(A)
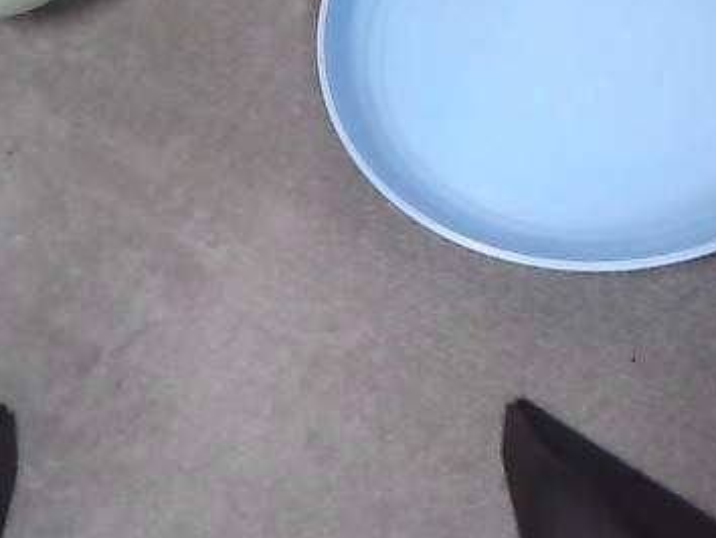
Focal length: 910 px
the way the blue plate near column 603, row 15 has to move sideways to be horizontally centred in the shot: left.
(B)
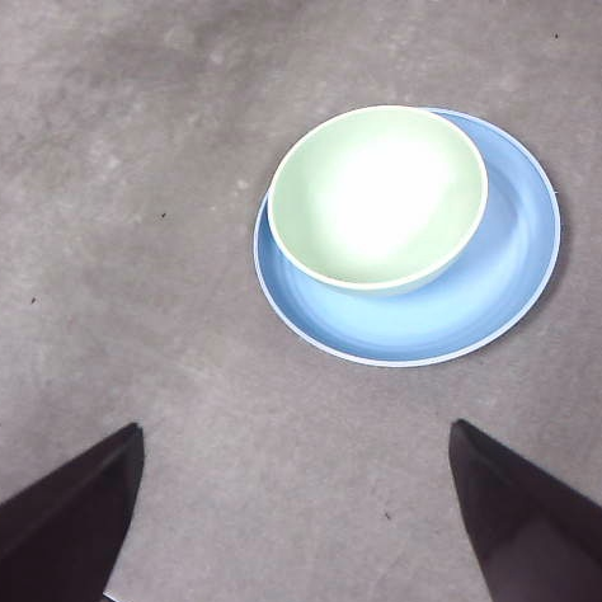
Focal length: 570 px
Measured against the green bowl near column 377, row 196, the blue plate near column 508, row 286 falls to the right in the image.
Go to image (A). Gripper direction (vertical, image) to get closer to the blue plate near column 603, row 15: up.
